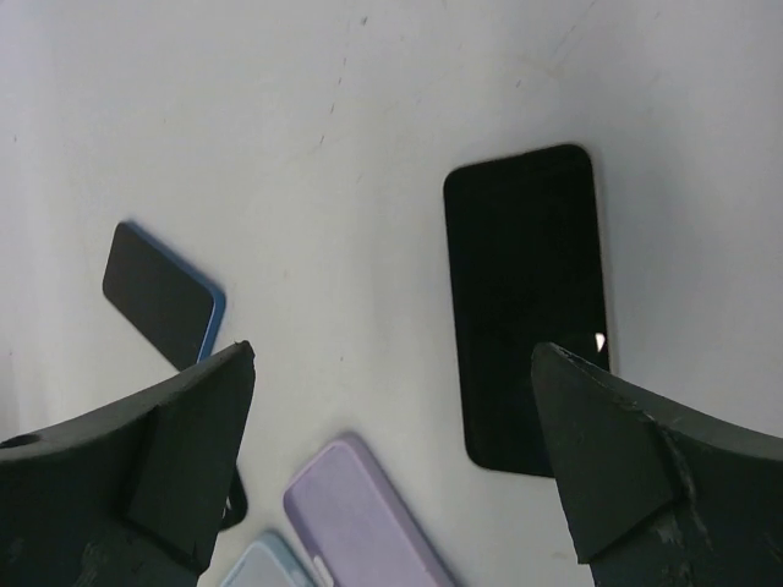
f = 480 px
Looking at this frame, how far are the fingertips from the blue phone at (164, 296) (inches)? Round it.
11

